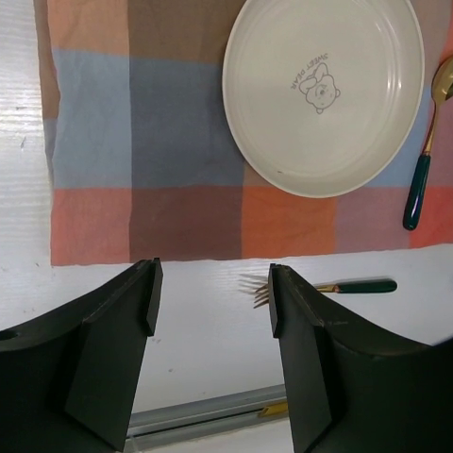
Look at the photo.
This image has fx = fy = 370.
hey which is nearer the gripper tips, the spoon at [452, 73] or the plate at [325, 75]? Answer: plate
